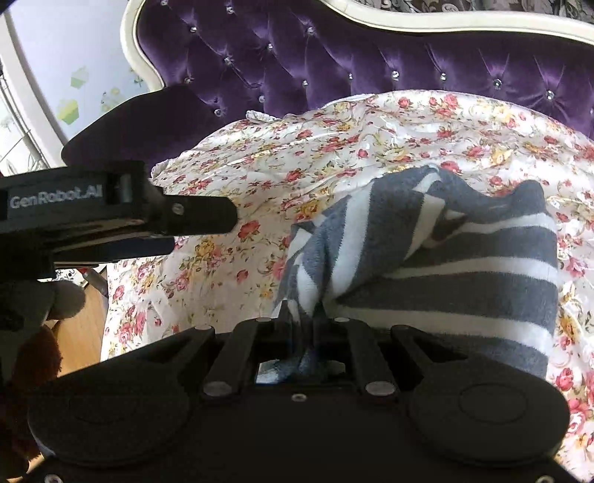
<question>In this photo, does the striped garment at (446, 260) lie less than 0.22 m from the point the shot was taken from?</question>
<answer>yes</answer>
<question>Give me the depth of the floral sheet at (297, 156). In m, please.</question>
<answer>0.357 m</answer>
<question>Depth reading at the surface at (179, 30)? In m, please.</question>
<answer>0.431 m</answer>
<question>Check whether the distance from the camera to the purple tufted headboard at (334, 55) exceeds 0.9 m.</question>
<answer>no</answer>
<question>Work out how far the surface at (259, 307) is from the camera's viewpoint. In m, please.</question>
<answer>0.207 m</answer>
